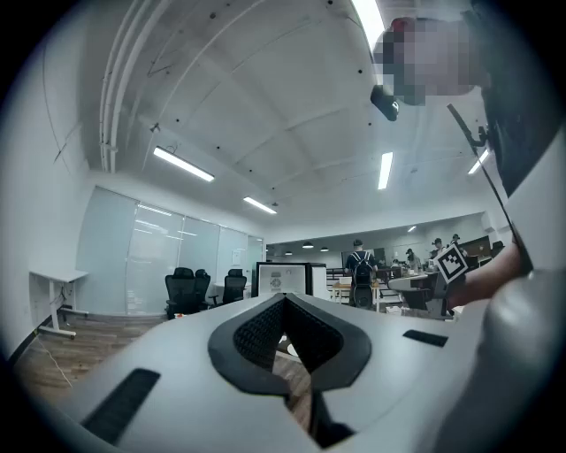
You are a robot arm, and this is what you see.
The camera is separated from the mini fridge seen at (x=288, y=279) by 1236 mm.
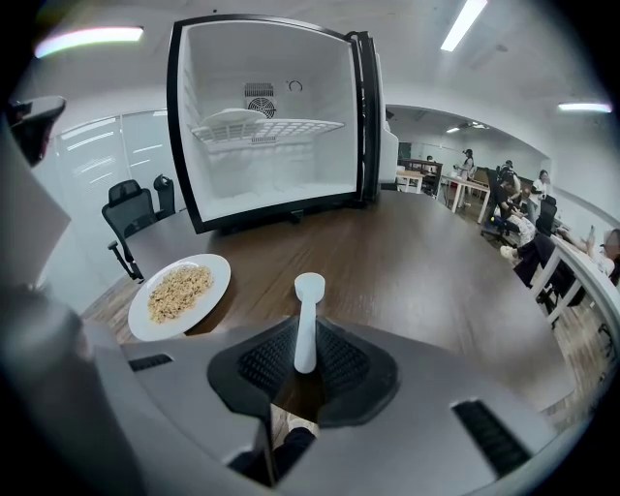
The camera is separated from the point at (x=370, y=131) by 293 mm.
